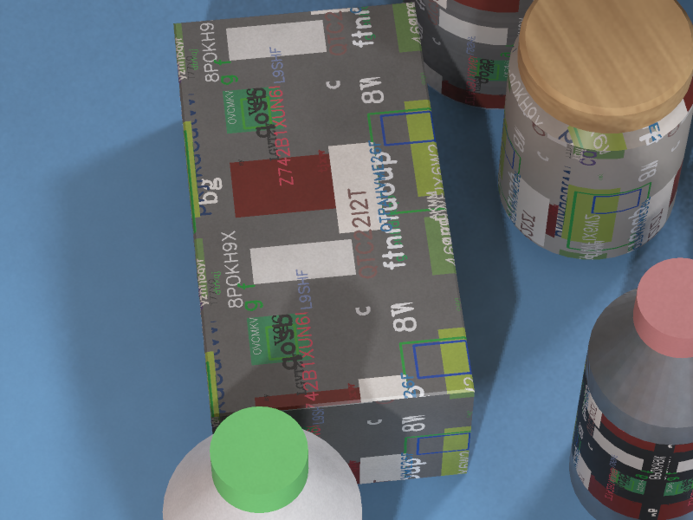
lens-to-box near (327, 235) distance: 93.4 cm.
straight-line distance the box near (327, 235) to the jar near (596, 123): 10.2 cm.
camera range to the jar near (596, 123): 92.4 cm.
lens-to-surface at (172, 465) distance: 95.9 cm.
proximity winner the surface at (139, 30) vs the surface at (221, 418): The surface at (221, 418).
